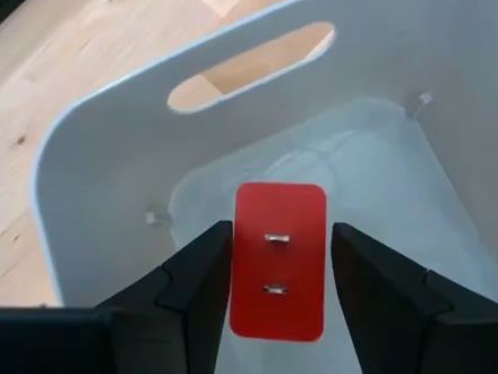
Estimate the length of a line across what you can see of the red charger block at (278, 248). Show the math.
True span ≈ 4.3 cm
Opposite edges: (276, 339), (280, 183)
Apparent span = sqrt((280 - 276)^2 + (339 - 183)^2) = 156 px
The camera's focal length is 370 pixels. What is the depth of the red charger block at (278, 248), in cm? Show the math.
Distance from the camera = focal length * true span / apparent span = 370 * 4.3 / 156 = 10.2 cm
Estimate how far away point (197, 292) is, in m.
0.07
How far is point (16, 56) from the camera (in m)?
0.20
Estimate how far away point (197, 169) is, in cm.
17.5
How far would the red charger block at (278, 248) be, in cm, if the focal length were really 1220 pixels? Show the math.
Distance from the camera = focal length * true span / apparent span = 1220 * 4.3 / 156 = 33.6 cm
